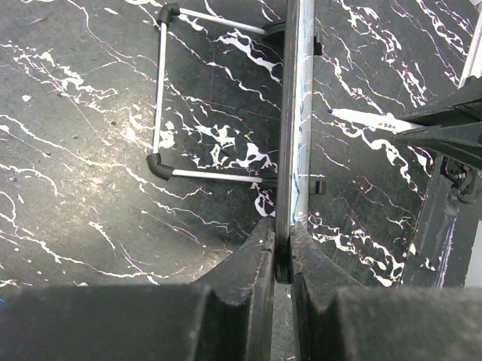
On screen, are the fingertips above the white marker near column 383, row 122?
no

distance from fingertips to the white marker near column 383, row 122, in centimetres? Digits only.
15.2

